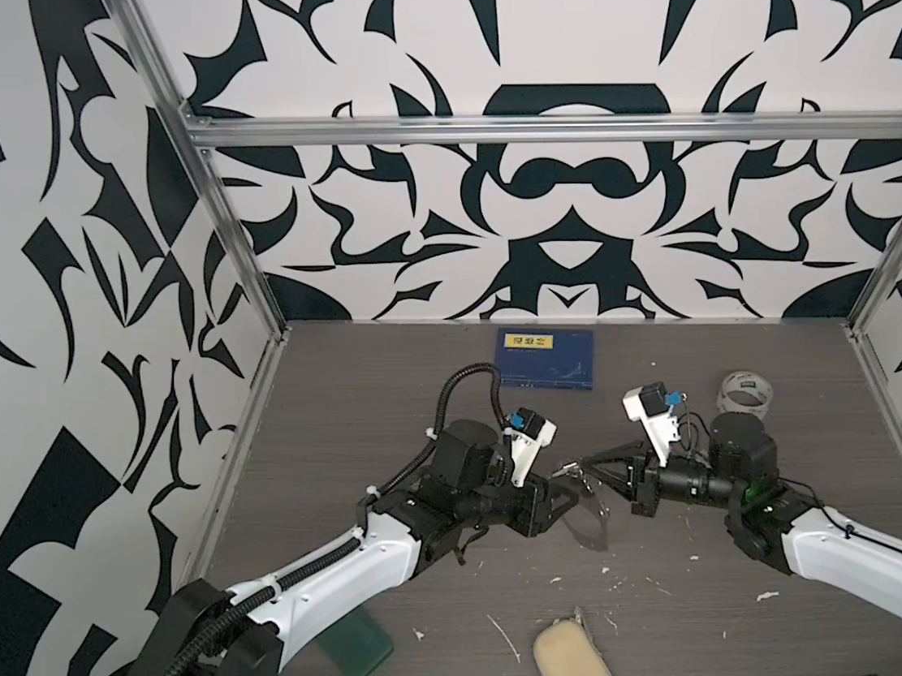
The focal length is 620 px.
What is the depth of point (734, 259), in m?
1.175
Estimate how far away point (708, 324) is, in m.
1.234
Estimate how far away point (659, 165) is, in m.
1.023
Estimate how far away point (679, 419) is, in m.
0.720
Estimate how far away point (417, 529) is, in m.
0.601
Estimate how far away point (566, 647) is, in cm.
80.7
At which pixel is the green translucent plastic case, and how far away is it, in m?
(360, 645), 0.831 m
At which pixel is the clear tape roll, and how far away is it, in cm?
(737, 392), 112.2 cm
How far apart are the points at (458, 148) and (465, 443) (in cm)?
56.3
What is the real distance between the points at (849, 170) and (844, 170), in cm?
0.8
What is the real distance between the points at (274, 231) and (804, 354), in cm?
102.5
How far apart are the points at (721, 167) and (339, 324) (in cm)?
77.1
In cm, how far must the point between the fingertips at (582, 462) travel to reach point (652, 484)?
10.8
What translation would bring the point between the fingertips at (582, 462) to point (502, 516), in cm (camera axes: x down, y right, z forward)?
5.8, -9.7, -4.3
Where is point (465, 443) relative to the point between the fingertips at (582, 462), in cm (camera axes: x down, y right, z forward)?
-3.7, -13.1, -12.8
